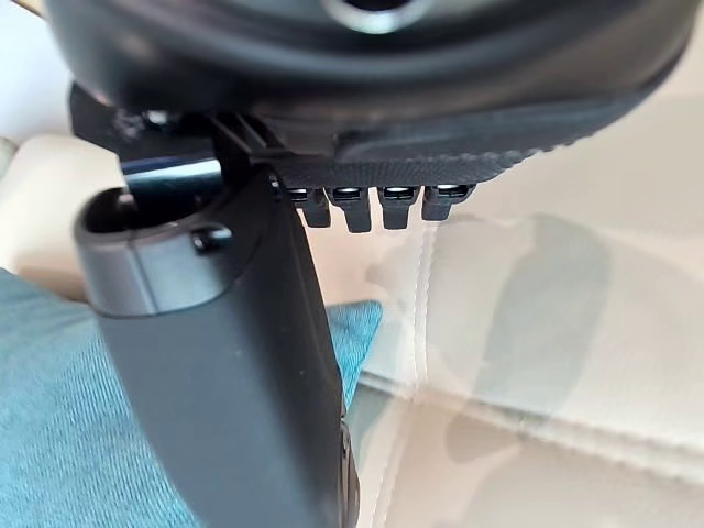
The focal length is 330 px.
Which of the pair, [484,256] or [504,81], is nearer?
[504,81]

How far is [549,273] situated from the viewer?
0.140 m

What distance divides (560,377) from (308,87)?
138 millimetres

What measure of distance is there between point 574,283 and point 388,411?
0.110 meters

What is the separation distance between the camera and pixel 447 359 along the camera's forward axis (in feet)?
0.535

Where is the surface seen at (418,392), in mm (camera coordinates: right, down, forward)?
(30, 63, 169)

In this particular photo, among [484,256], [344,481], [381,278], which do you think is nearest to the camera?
[344,481]

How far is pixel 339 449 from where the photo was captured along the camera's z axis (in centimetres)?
7.4

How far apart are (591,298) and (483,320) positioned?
0.141 feet

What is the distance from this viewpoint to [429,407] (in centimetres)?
16.3

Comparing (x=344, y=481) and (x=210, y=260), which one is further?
(x=344, y=481)

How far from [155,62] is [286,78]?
0.057 feet

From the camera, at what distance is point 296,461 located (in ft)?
0.199

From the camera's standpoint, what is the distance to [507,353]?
0.472ft

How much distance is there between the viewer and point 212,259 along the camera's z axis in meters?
0.046

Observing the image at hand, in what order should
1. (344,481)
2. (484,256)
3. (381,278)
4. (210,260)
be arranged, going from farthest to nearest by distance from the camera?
(381,278)
(484,256)
(344,481)
(210,260)

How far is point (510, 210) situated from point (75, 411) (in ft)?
0.743

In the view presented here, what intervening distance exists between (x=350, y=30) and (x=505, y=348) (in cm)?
13.8

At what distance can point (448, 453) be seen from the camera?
5.96 inches

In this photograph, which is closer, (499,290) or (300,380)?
(300,380)

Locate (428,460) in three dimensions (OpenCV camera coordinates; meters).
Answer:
(0.033, 0.090, 0.157)

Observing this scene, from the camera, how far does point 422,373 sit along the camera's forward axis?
17.0cm

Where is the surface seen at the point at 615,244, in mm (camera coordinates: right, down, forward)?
(100, -10, 129)
